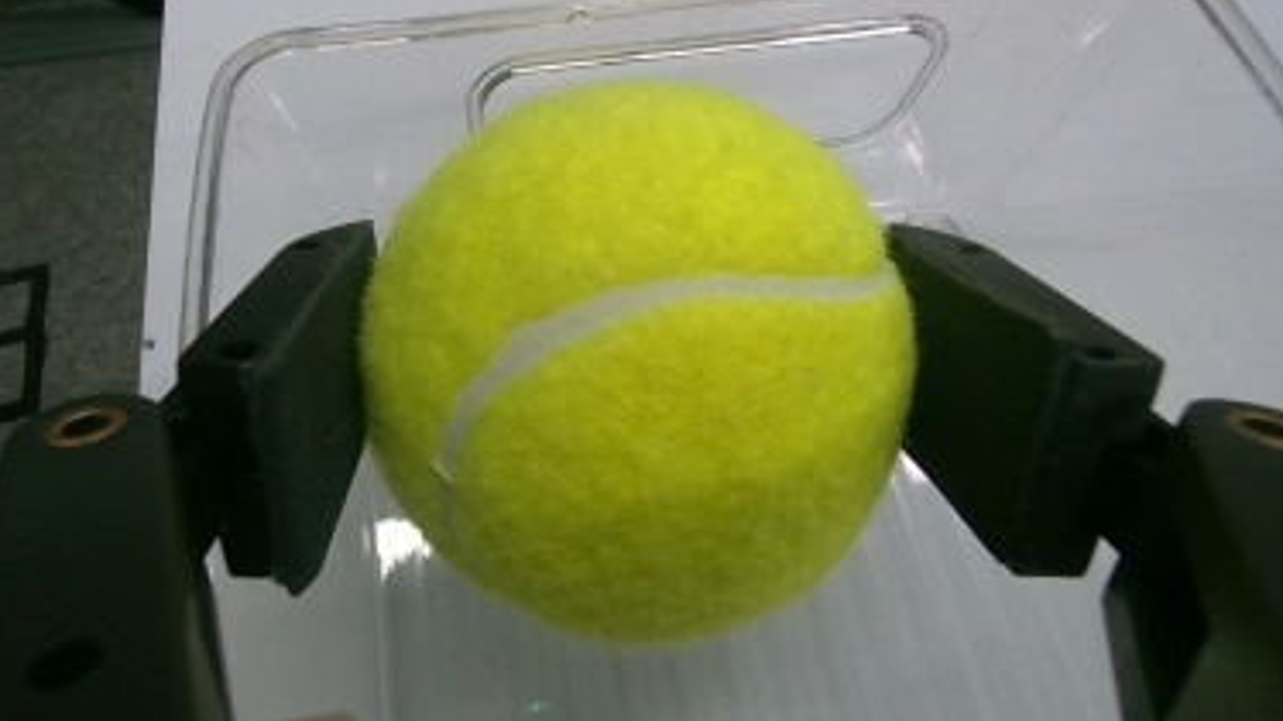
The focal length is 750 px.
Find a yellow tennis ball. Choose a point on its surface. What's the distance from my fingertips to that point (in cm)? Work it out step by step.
Where the fingertips would meet: at (612, 307), depth: about 10.8 cm
Yellow tennis ball: at (639, 355), depth: about 7.5 cm
Ahead = object depth - fingertip depth = 7.5 - 10.8 = -3.3 cm
Right of the fingertips: about 0.1 cm
Down from the fingertips: about 0.6 cm
Total distance = sqrt(ahead^2 + right^2 + down^2) = sqrt((-3.3)^2 + 0.1^2 + 0.6^2) = 3.4 cm
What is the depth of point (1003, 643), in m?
0.147
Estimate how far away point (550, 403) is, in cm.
7.7
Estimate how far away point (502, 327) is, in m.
0.080
